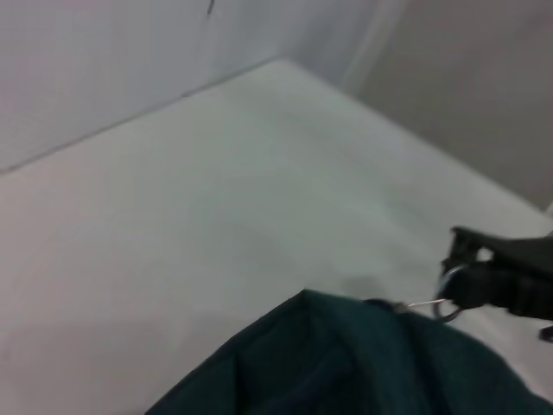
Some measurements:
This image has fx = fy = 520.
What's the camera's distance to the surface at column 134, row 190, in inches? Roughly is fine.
19 inches, roughly.
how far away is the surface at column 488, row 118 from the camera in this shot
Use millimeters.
1321 millimeters or so.
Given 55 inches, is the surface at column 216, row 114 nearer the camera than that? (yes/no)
yes
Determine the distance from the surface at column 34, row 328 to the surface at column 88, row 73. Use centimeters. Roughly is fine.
~21 centimeters
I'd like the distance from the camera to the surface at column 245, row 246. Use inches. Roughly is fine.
19 inches from the camera.
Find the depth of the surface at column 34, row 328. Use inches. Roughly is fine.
The surface at column 34, row 328 sits about 13 inches away.
